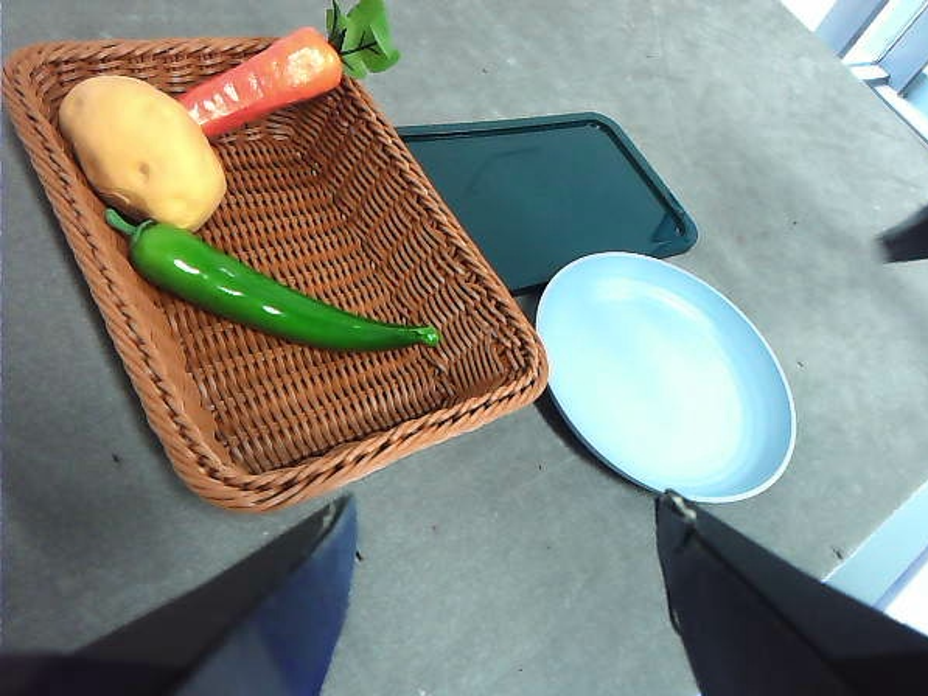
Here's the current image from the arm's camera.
Sideways, where's the potato seen at (x=143, y=151) compared to the fingertips?
7.1 in to the left
Robot, is the green pepper seen at (x=272, y=295) under 20 in from your finger tips?
yep
Does the end effector have to travel left to line up with the carrot seen at (x=257, y=86)?
yep
Would moving the gripper 20 in in its pointing direction leave it still before the potato seen at (x=143, y=151)?
nope
Suppose you drive the end effector forward by 30 in. Would you still come up short of the carrot seen at (x=257, y=86)?
nope
